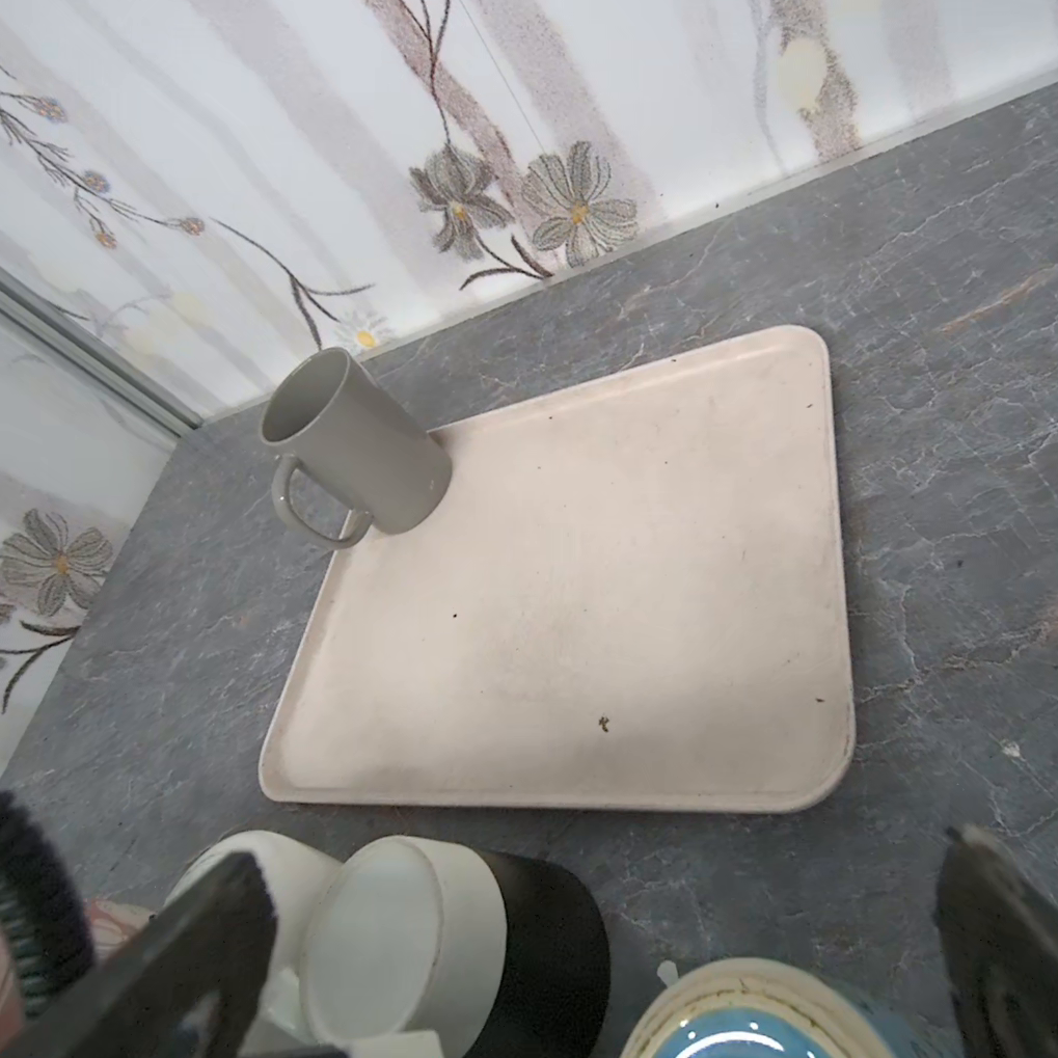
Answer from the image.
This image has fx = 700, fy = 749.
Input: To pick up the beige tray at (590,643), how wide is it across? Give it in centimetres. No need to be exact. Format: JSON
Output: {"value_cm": 27}
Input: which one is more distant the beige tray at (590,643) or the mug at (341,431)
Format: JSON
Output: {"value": "mug"}
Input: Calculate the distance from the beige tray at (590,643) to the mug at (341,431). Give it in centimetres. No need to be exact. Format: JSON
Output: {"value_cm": 21}
